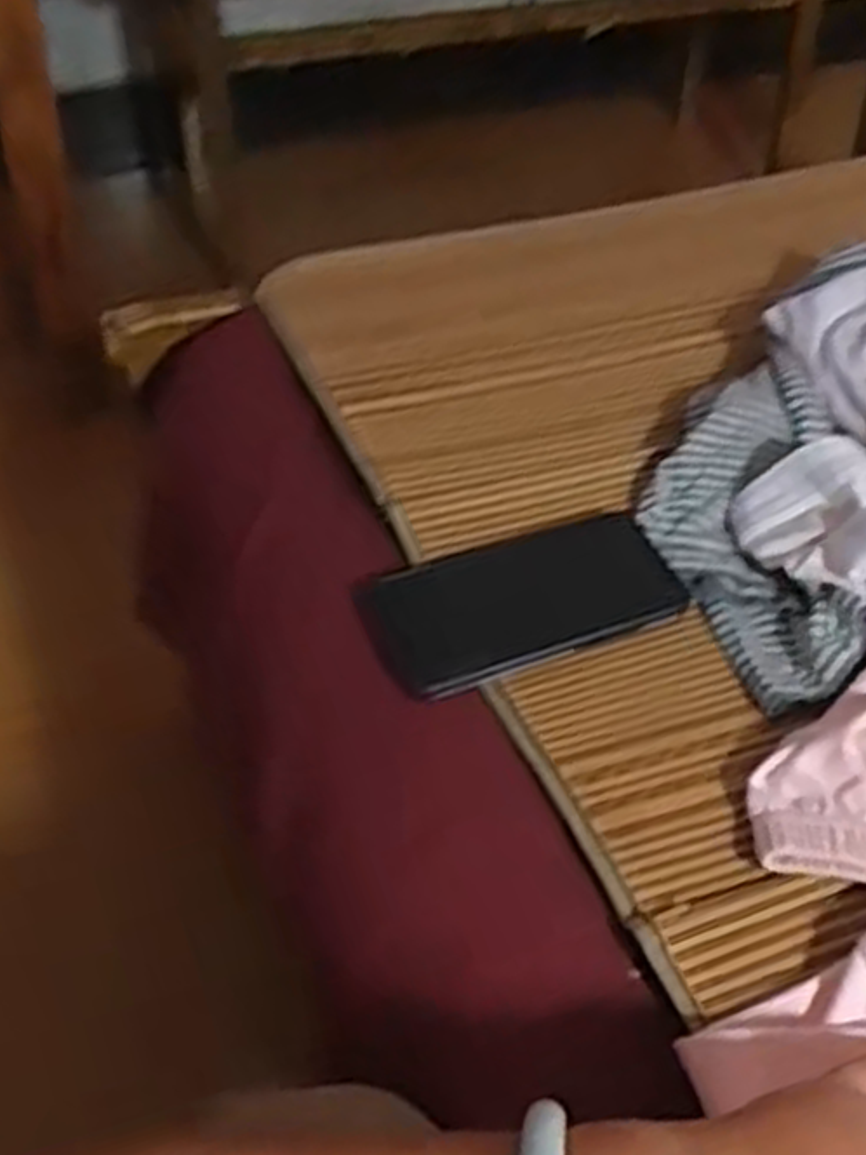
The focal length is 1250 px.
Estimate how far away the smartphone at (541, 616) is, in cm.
65.2
